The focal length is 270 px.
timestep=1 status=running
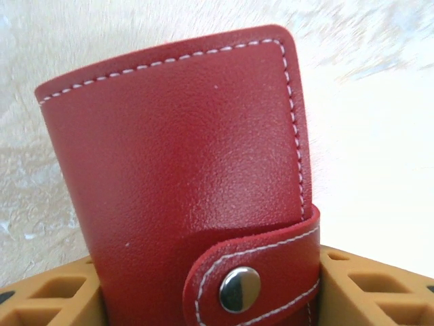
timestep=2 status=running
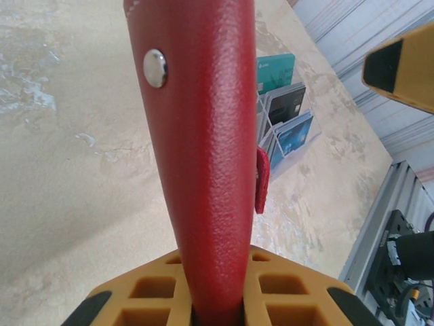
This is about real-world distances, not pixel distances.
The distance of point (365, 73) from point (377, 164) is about 451 millimetres.
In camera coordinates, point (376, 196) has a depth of 459 millimetres.
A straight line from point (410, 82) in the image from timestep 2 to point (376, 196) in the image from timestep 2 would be 378 millimetres long.
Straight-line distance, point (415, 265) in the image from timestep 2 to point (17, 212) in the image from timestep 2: 454 millimetres.
